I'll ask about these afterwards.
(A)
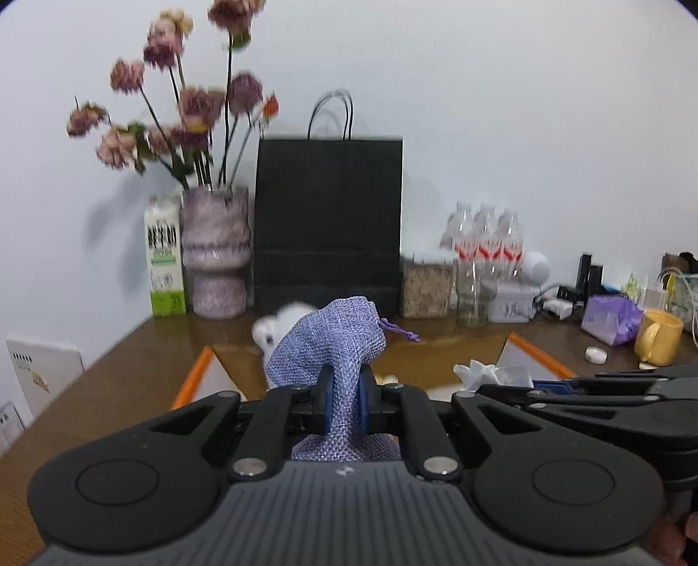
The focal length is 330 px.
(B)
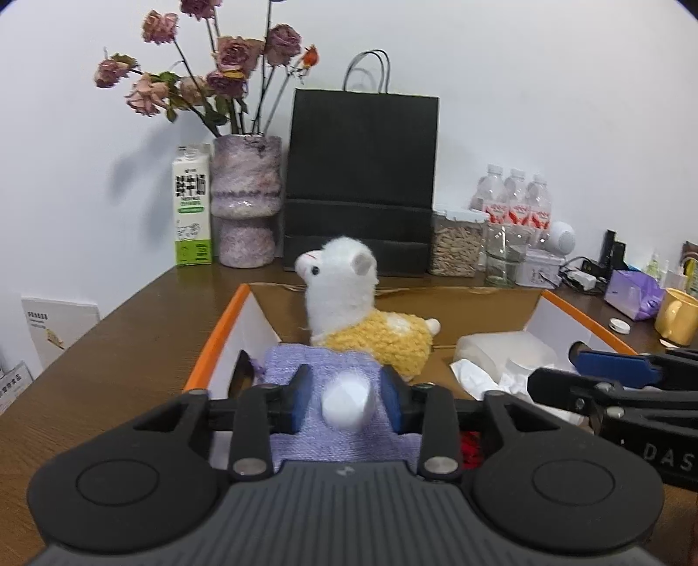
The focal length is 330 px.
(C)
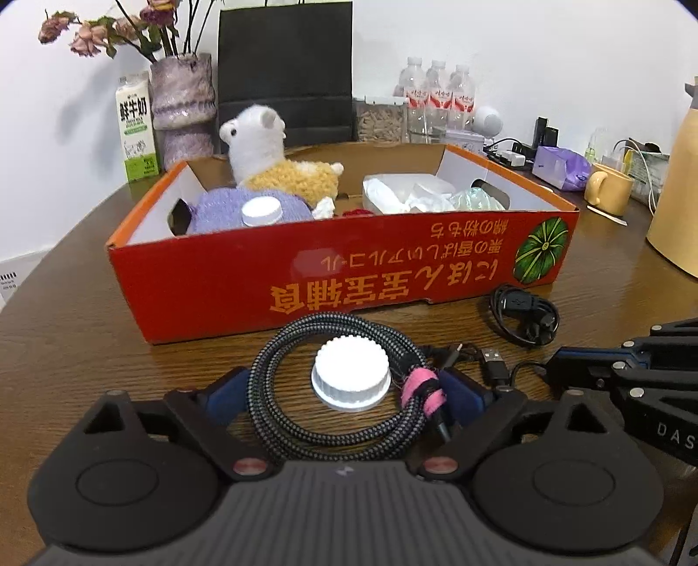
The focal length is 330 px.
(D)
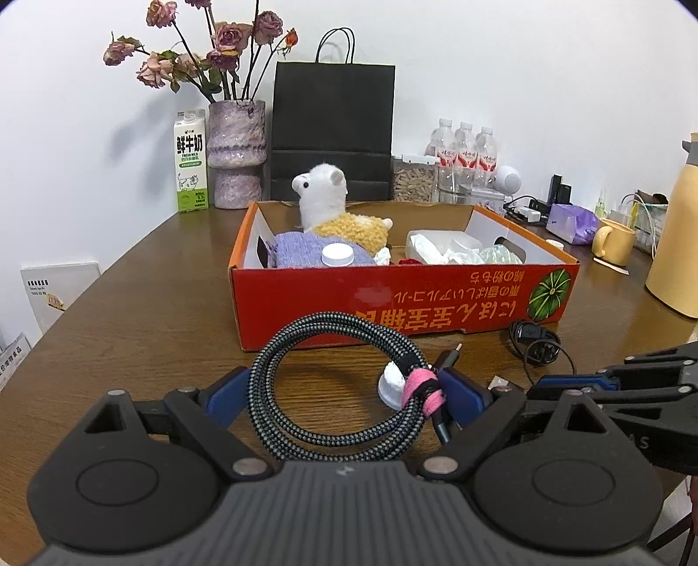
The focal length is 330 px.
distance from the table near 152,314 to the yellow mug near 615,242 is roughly 791 mm
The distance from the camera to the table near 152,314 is 292 mm.
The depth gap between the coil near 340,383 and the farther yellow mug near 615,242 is 270 mm.
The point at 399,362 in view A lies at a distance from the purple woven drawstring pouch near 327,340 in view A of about 195 mm.
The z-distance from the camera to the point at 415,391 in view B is 104 mm.
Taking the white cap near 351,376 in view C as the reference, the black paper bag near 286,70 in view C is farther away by 342 mm.
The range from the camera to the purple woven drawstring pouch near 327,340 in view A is 152 mm.
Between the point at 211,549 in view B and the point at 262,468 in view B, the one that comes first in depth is the point at 211,549 in view B.
